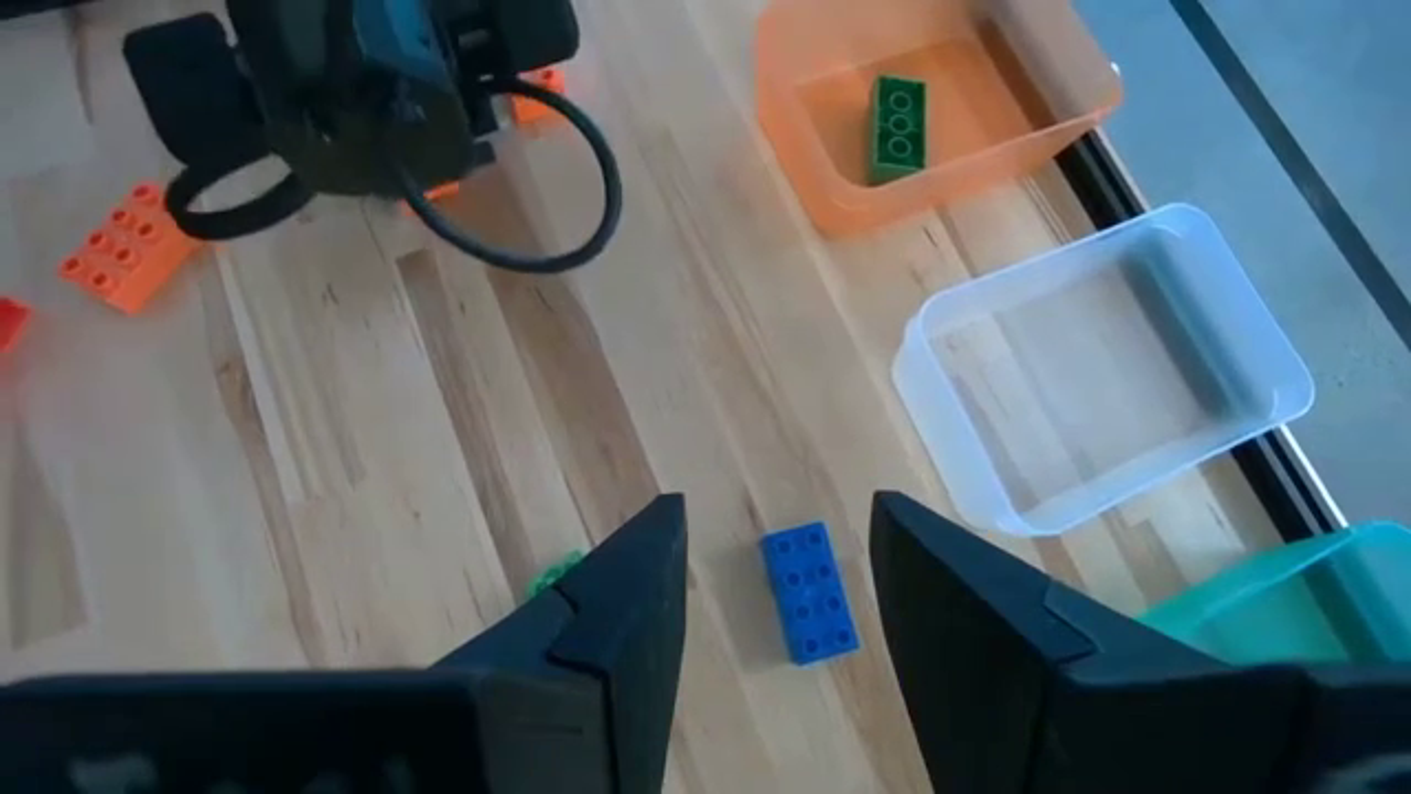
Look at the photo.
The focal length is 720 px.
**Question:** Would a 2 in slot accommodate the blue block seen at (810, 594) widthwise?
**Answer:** yes

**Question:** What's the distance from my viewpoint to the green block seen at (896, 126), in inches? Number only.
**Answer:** 17.3

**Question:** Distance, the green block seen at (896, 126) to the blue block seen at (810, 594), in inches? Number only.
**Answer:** 11.3

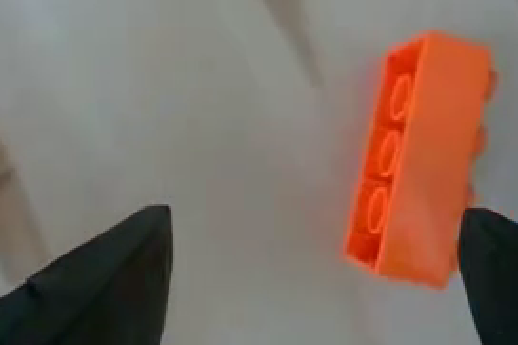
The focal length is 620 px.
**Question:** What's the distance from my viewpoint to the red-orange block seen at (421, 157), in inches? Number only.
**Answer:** 6.0

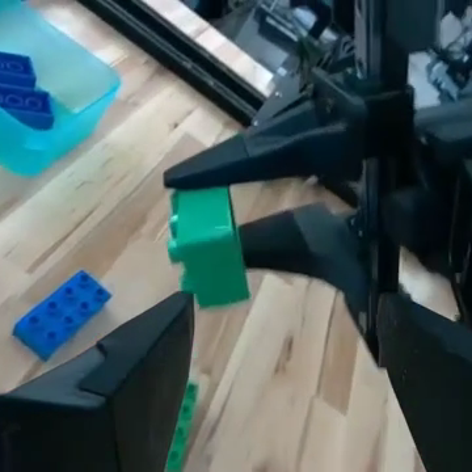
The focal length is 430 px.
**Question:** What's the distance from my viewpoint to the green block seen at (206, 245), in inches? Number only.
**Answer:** 5.4

